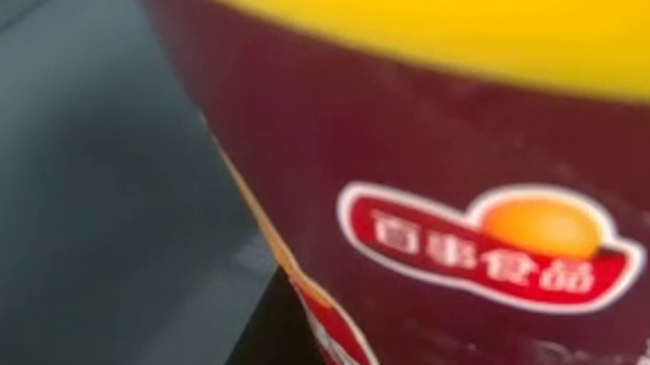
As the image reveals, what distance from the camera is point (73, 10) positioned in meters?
0.374

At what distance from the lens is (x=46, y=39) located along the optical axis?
36.4cm

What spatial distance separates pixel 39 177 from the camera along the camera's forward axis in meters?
0.325

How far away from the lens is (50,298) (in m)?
0.288

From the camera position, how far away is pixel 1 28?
361 mm

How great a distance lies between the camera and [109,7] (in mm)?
378

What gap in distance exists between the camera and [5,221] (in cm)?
31.4
